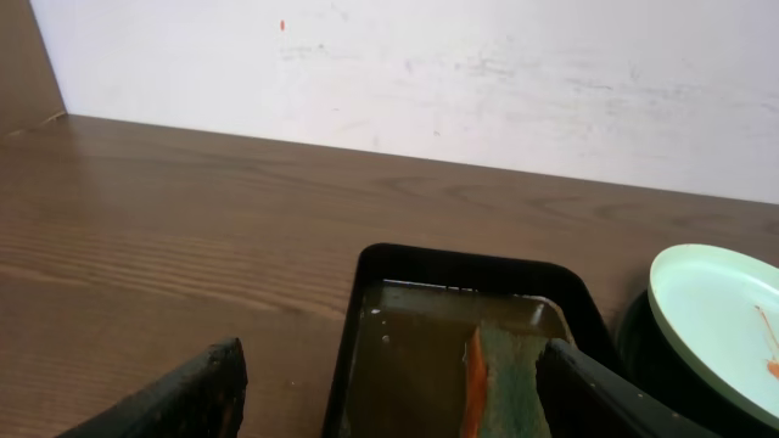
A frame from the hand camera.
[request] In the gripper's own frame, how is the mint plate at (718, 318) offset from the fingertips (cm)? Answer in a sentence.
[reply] Go 28.0 centimetres to the right, 15.2 centimetres down and 19.5 centimetres forward.
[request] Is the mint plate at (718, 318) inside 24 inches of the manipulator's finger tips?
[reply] Yes.
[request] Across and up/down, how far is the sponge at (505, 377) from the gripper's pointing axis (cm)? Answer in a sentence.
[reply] Move the gripper 7.2 centimetres to the right and 12.8 centimetres down.
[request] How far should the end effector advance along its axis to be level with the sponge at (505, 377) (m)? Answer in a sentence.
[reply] The axial distance from the jaws to the sponge at (505, 377) is 0.110 metres.
